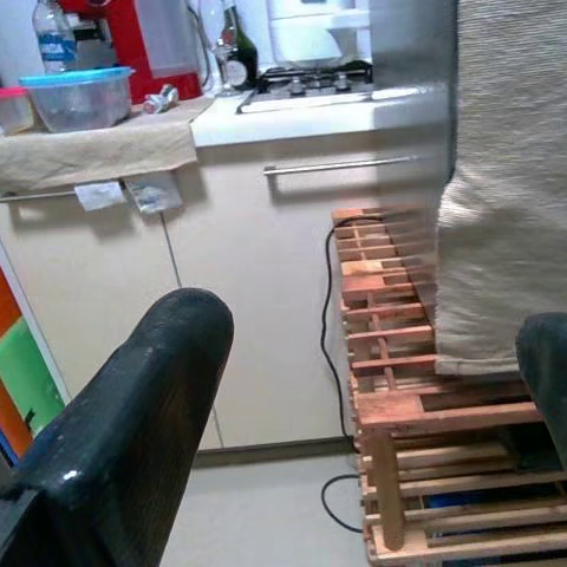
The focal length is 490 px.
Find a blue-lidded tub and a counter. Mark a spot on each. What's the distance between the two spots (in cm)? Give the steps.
Blue-lidded tub: at (77, 97), depth: about 71.9 cm
Counter: at (227, 125), depth: about 74.2 cm
Difference across the image: about 22.1 cm
Depth difference = 74.2 - 71.9 = 2.3 cm
Total distance = sqrt(difference across the image^2 + depth difference^2) = sqrt(22.1^2 + 2.3^2) = 22.2 cm
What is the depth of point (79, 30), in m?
1.00
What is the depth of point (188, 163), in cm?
77.0
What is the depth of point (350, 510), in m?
1.00
